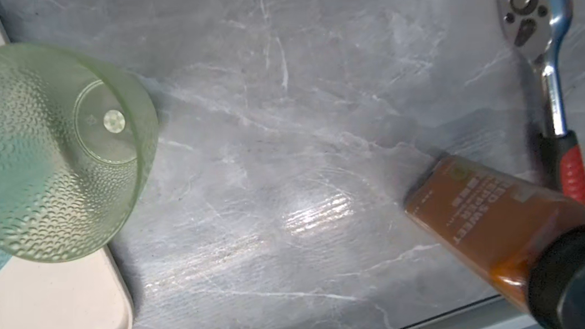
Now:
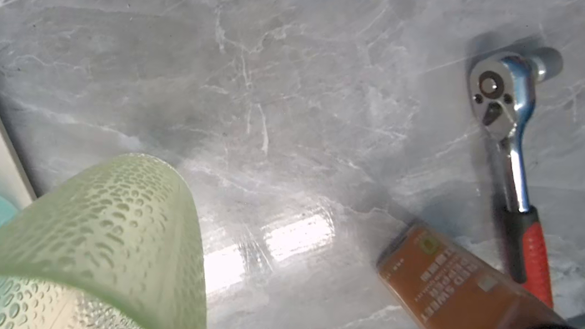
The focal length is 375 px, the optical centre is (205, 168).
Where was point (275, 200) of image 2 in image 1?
[296, 138]
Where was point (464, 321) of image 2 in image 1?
[500, 234]
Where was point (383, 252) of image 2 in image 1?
[410, 189]
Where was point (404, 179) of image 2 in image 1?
[431, 110]
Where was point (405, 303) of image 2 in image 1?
[435, 233]
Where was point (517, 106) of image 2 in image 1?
[552, 20]
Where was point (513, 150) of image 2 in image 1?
[549, 66]
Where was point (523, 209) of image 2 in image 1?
[560, 133]
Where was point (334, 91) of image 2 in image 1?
[356, 20]
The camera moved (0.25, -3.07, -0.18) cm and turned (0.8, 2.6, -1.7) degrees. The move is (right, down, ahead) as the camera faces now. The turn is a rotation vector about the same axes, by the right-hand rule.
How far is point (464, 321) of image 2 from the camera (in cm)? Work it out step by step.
Same point in image 1: (500, 234)
Lens distortion: small, but non-square pixels can throw off triangulation
Estimated depth ~ 16.3 cm
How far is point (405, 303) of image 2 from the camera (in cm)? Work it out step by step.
Same point in image 1: (435, 233)
Lens distortion: small, but non-square pixels can throw off triangulation
Estimated depth ~ 20.2 cm
